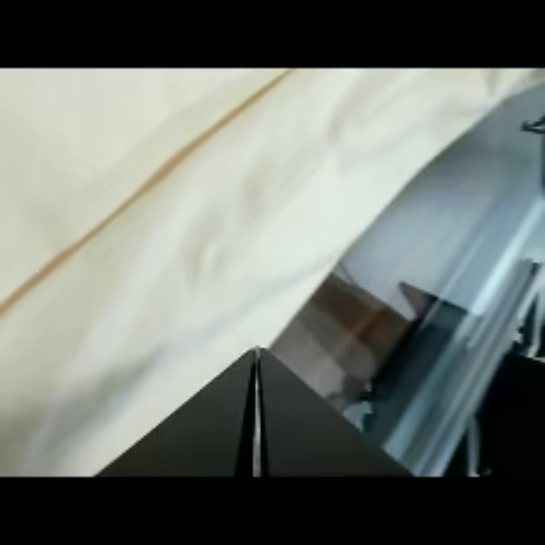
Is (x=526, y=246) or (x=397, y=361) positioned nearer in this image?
(x=397, y=361)

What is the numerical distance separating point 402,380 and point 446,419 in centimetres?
11.9

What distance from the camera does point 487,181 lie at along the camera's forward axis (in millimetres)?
517

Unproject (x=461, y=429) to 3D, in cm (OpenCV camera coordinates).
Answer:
(20.1, 14.4, 56.7)

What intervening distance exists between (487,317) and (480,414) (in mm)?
102

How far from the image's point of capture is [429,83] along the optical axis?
13.64 inches

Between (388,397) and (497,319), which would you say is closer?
(388,397)

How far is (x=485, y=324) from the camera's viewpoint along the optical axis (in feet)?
2.020

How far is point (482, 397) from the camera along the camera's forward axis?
23.29 inches

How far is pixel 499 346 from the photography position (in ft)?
2.046

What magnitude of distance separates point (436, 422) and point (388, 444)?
0.107 m

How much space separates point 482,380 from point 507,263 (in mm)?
129

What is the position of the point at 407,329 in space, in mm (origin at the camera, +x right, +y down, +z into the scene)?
(123, 39, 468)

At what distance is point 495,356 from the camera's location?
61.6cm

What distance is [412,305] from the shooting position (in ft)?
1.514

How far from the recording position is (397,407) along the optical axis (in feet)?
1.558

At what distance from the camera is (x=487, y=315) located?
24.17 inches

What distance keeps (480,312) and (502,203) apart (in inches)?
4.35

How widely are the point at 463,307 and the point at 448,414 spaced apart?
0.109 m

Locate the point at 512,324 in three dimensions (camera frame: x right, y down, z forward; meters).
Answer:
(0.285, 0.048, 0.644)
